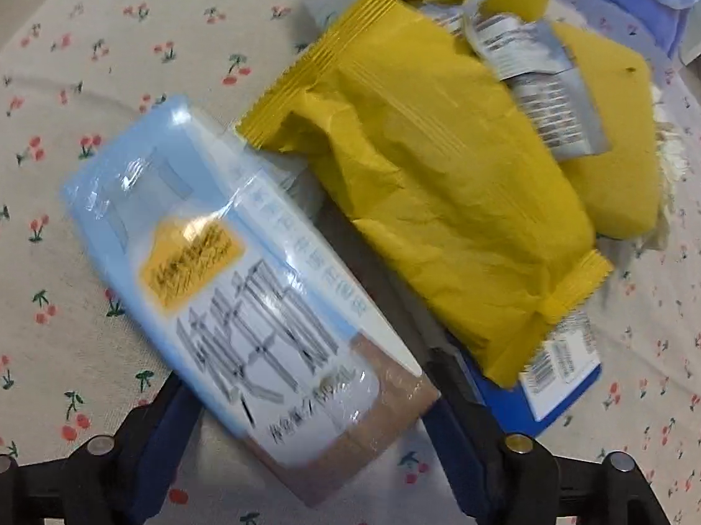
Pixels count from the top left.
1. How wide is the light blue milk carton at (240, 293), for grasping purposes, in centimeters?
5.2 centimeters
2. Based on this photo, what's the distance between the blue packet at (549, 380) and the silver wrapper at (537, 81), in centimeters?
10.2 centimeters
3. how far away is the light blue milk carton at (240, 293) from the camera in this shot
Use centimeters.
9.4 centimeters
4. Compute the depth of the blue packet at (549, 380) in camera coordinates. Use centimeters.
11.1 centimeters
